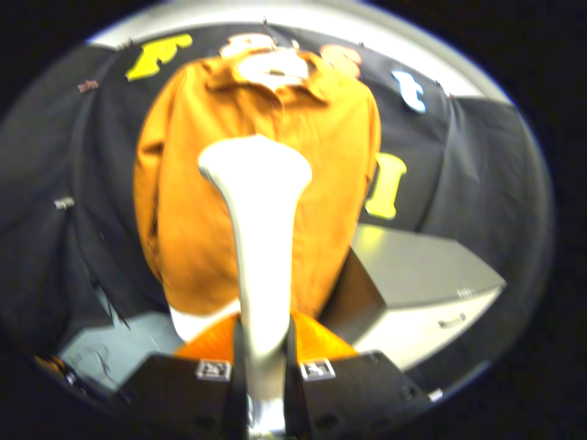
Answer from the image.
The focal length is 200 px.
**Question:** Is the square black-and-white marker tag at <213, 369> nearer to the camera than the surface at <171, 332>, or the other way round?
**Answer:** square black-and-white marker tag at <213, 369>

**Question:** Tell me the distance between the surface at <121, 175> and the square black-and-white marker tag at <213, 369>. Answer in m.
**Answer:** 0.849

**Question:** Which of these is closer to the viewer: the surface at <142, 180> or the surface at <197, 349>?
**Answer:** surface at <197, 349>

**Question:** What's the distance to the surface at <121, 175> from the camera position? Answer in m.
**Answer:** 0.545

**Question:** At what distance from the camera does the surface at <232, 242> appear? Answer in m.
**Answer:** 0.328

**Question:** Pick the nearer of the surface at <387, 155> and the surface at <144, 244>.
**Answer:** surface at <144, 244>

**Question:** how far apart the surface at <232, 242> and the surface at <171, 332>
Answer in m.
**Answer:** 1.288

